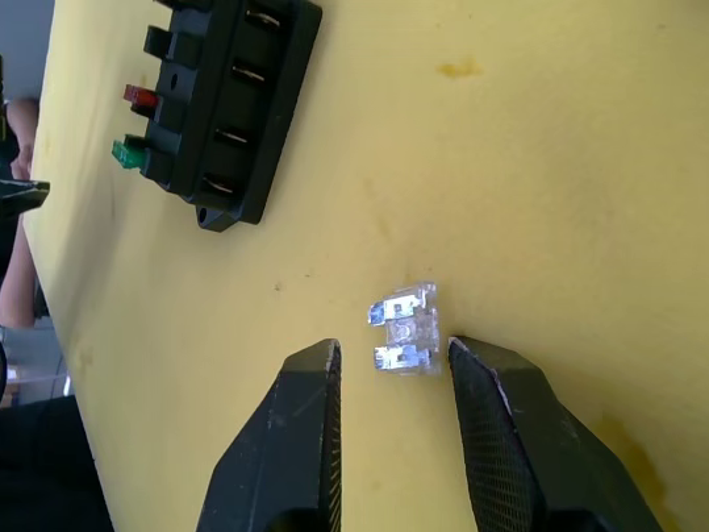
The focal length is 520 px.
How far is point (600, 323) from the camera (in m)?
0.078
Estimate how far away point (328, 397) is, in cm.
7.5
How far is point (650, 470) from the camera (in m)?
0.073
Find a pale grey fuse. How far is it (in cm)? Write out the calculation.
Pixel: (405, 329)
Edge pixels: (401, 290), (408, 371)
Span in pixels = sqrt((408 - 401)^2 + (371 - 290)^2) = 81 px
Physical span ≈ 1.7 cm
Distance = focal length * physical span / span in pixels = 520 * 1.7 / 81 = 10.9 cm
